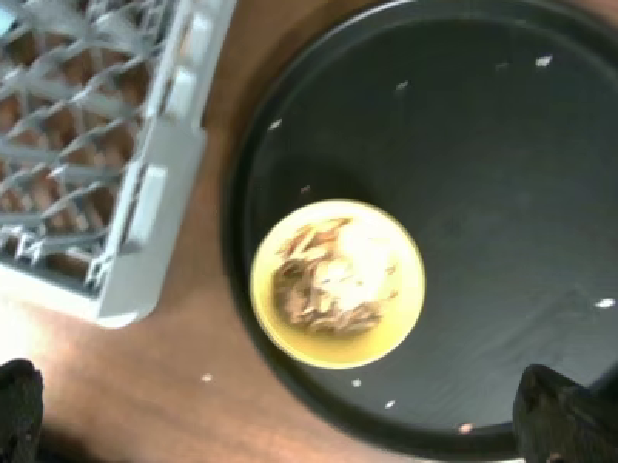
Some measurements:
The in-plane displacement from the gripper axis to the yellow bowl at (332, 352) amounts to 42 millimetres right and 188 millimetres down.
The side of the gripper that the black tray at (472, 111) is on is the right.
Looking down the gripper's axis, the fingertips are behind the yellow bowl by 228 millimetres.
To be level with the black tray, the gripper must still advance 318 millimetres.
